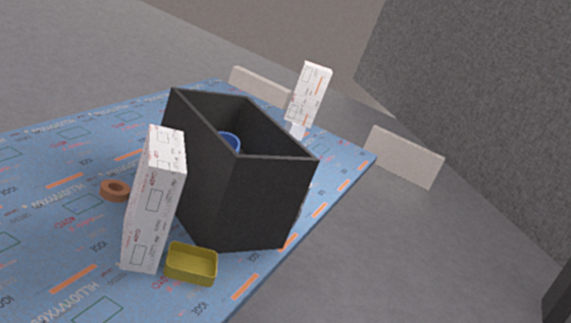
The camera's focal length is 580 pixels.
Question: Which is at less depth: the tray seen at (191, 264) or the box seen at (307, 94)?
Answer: Weighing the tray seen at (191, 264) against the box seen at (307, 94) for camera distance, the nearer is the tray.

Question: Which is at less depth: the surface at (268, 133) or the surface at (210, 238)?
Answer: Weighing the surface at (268, 133) against the surface at (210, 238) for camera distance, the nearer is the surface at (210, 238).

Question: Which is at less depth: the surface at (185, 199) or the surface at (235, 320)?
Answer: Weighing the surface at (185, 199) against the surface at (235, 320) for camera distance, the nearer is the surface at (185, 199).

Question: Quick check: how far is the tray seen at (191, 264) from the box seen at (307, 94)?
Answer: The segment joining the tray seen at (191, 264) and the box seen at (307, 94) has a length of 78.6 centimetres.

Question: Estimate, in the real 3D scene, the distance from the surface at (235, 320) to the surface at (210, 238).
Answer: The real-world distance between the surface at (235, 320) and the surface at (210, 238) is approximately 117.3 centimetres.

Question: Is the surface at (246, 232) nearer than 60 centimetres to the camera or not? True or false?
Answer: False

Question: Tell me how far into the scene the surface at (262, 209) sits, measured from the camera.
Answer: From the lens, the surface at (262, 209) is about 113.1 centimetres away.

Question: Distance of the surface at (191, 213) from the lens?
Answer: From where the picture was taken, the surface at (191, 213) is about 114.5 centimetres away.

